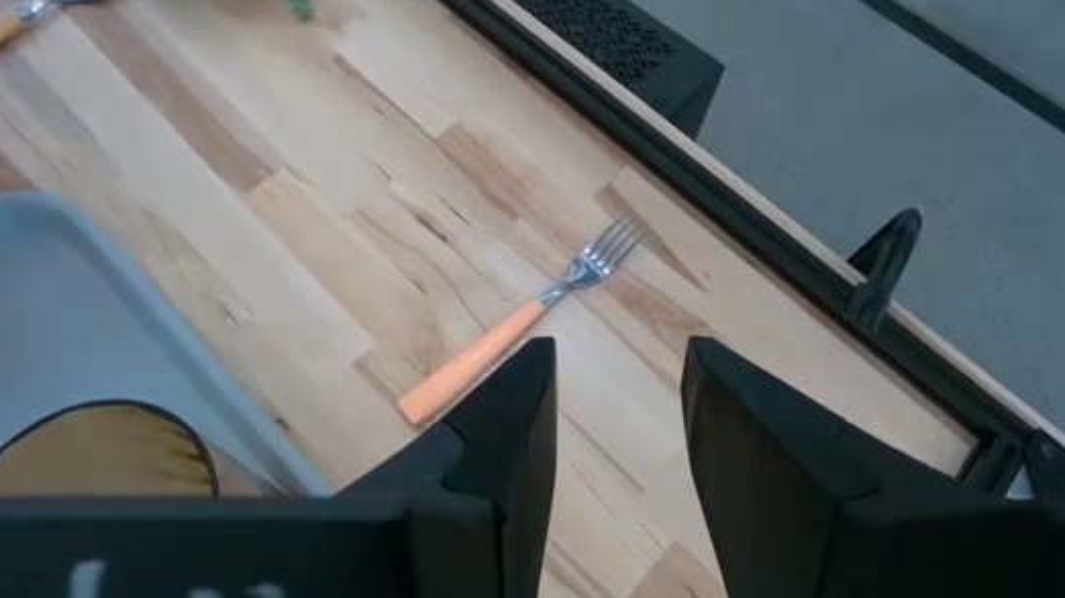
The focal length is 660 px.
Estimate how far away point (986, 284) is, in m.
1.436
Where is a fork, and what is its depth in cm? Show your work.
Location: (594, 264)
Opposite edges: (406, 418), (639, 225)
Apparent size = √((639 - 406)² + (418 - 225)²) = 303 px
True size ≈ 20.6 cm
Distance from the camera = focal length · true size / apparent size = 660 · 20.6 / 303 = 44.9 cm
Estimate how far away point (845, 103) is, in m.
1.639
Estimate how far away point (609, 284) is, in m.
0.456
